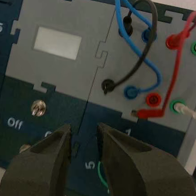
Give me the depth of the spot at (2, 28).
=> 20.1 centimeters, roughly.
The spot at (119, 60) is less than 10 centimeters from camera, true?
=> No.
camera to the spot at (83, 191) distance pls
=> Maybe 20.7 centimeters.
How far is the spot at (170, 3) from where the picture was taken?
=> 19.8 centimeters or so.
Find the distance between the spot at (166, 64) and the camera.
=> Close to 19.0 centimeters.
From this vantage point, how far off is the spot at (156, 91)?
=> Roughly 19.3 centimeters from the viewpoint.
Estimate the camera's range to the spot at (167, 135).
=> 19.5 centimeters from the camera.
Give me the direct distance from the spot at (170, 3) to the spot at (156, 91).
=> Somewhere around 8.8 centimeters.
